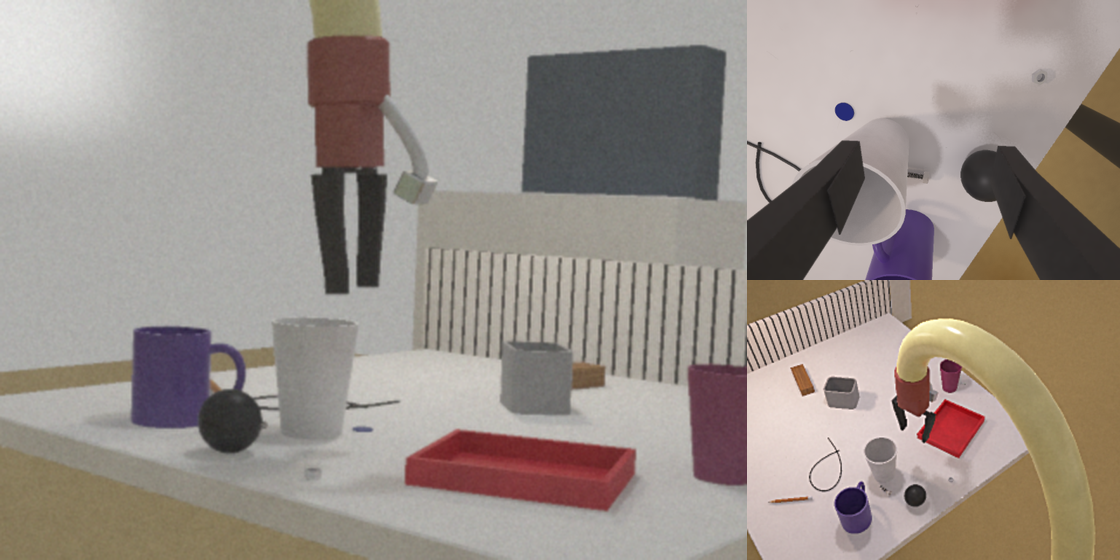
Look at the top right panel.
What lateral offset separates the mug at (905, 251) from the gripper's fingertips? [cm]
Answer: Left: 3.0cm.
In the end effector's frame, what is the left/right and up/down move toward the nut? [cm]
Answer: Right: 11.3cm, up: 0.4cm.
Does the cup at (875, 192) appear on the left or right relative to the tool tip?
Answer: Left.
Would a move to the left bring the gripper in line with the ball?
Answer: No.
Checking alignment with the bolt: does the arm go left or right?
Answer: Left.
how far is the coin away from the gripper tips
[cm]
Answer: 18.3cm.
